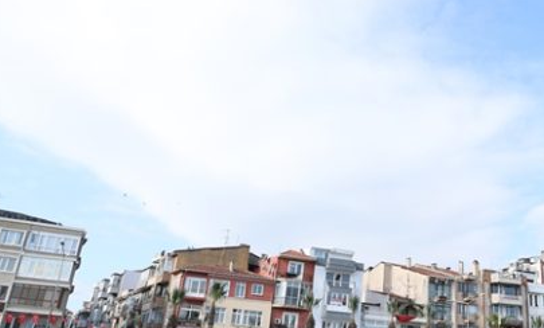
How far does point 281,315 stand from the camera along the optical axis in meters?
58.2

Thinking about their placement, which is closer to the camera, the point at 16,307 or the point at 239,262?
the point at 16,307

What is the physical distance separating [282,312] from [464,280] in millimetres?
23415

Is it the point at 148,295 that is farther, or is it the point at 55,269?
the point at 148,295

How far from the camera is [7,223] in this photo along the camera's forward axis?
59.0 m

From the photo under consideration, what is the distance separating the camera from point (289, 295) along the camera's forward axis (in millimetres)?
58861

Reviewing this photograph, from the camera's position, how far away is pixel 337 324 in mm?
58902

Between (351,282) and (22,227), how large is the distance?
34879 mm

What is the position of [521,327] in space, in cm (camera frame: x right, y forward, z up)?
(3056, 6107, -2010)

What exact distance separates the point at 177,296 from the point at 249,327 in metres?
8.18

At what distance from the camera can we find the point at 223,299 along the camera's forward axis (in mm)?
58626

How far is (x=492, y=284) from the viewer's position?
207 feet

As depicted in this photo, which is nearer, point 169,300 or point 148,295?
point 169,300

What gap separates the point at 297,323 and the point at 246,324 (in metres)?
5.38

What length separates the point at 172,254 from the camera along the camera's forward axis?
6768 cm

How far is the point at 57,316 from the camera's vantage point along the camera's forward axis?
56240 millimetres

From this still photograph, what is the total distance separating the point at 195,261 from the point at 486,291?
36.0 m

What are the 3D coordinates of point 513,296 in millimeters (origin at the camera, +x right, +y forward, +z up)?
(30268, 62775, -16665)

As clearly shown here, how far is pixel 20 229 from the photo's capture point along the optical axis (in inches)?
2332

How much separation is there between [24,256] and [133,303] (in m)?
26.4

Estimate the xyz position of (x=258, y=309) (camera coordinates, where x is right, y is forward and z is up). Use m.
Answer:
(-1.22, 58.35, -15.77)
